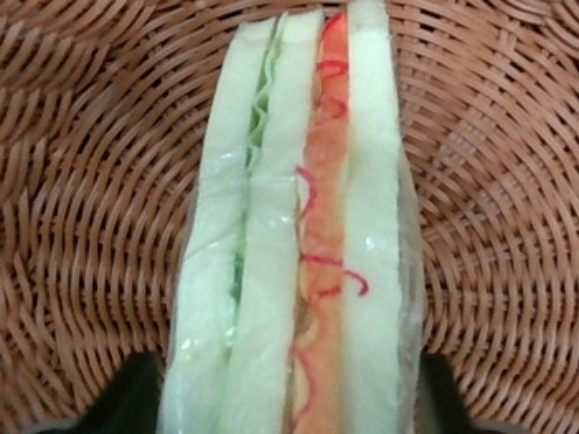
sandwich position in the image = (294, 316)
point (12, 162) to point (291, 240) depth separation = 0.077m
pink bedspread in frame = False
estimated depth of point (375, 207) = 0.142m
